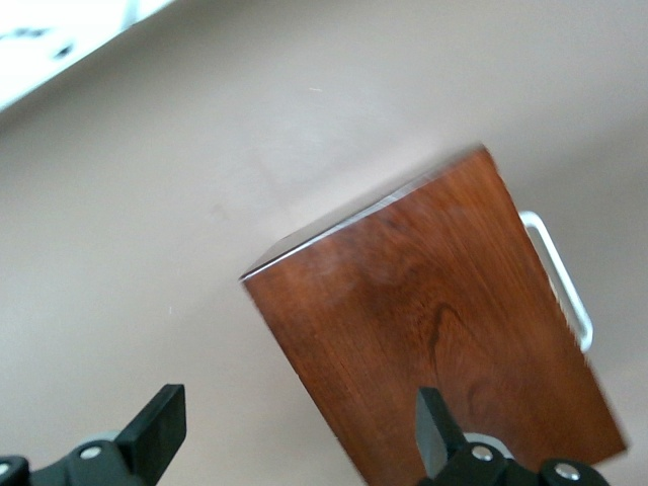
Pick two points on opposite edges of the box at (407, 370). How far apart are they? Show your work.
Actual size ~ 25.4 cm
Endpoints: (321, 414), (555, 296)
Size in the image = sqrt((555 - 321)**2 + (414 - 296)**2) = 262 px
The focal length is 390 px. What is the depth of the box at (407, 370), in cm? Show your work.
Depth = focal length * actual size / size in the image = 390 * 25.4 / 262 = 37.8 cm
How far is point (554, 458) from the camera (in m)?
0.393
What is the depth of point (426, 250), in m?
0.362
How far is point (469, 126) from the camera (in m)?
0.538
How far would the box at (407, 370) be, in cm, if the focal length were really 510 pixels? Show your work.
Depth = focal length * actual size / size in the image = 510 * 25.4 / 262 = 49.4 cm
